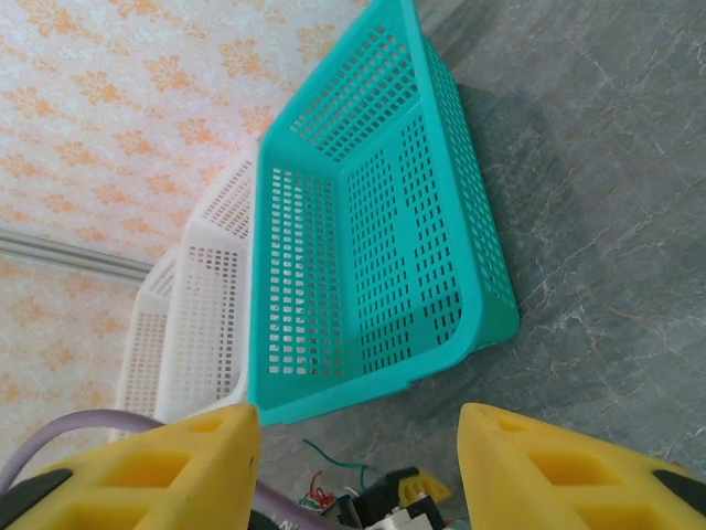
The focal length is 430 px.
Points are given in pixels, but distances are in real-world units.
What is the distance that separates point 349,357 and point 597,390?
0.242 m

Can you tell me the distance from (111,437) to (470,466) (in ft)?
2.828

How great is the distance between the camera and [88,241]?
2.705 ft

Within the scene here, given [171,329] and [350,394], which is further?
[171,329]

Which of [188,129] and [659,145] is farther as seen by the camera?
[188,129]

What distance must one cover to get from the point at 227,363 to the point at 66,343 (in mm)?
365

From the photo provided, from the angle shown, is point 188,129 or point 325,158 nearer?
point 325,158

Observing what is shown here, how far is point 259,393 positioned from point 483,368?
198 mm

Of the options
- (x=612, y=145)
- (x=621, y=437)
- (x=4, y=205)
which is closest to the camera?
(x=621, y=437)

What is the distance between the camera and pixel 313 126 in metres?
0.513

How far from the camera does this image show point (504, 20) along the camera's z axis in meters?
0.408

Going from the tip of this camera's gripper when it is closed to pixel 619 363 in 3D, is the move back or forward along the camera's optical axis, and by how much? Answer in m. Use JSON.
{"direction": "forward", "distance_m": 0.167}

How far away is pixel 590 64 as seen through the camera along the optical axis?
0.326 meters

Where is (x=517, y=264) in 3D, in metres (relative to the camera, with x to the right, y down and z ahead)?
(0.124, 0.002, 0.332)

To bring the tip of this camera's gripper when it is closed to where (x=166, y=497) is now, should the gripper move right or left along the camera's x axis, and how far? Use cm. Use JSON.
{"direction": "left", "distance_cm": 2.6}

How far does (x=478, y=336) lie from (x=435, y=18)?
40.6 centimetres

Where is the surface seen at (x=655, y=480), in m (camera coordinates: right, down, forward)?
(0.043, 0.031, 0.061)

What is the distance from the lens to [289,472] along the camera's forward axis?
496 mm

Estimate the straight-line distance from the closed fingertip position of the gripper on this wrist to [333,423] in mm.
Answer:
388

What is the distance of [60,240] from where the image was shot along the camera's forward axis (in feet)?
2.668

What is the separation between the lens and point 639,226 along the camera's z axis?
0.271 m

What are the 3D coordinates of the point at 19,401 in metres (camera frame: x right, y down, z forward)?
(-0.561, 0.232, 0.708)

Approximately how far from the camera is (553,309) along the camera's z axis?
30.1 cm

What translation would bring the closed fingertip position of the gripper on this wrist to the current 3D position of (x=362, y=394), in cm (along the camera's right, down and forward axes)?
(0.3, 5.1, 18.4)

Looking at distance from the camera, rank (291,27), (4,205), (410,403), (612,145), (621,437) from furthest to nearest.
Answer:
(4,205)
(291,27)
(410,403)
(612,145)
(621,437)

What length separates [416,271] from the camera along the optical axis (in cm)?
41.2

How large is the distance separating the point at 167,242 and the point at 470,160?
26.79 inches
